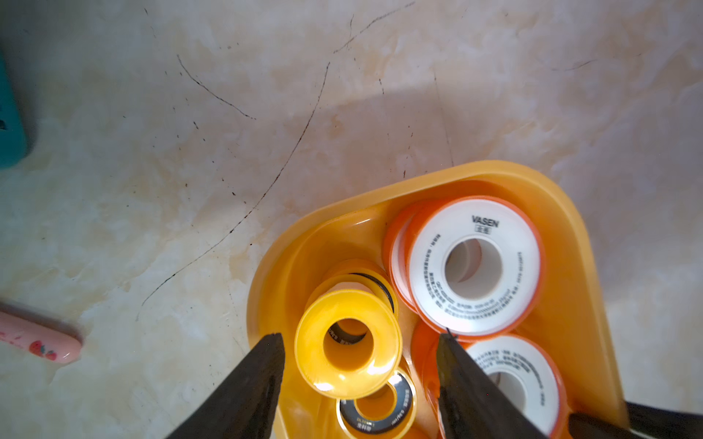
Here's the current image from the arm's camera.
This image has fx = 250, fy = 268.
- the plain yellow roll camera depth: 126 mm.
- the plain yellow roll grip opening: 56 mm.
